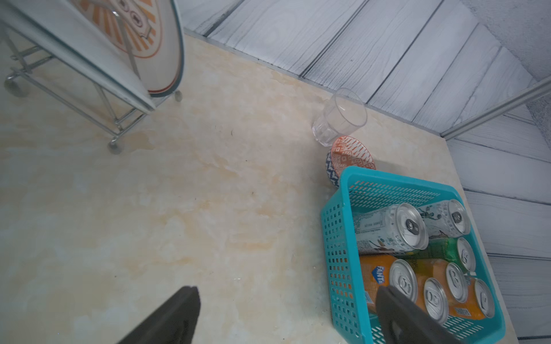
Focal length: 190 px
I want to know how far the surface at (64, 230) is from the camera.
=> 207 millimeters, roughly.
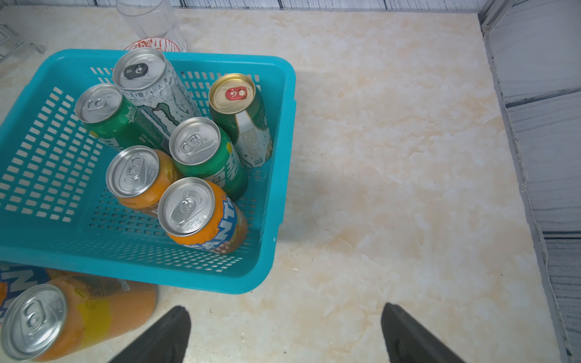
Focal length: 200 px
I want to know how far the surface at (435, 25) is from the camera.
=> 393 millimeters, roughly.
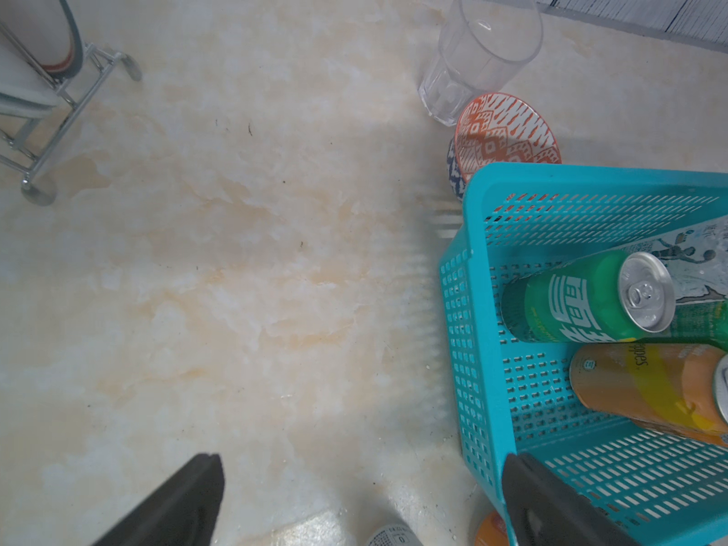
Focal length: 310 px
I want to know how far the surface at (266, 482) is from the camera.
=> 229 millimeters, roughly.
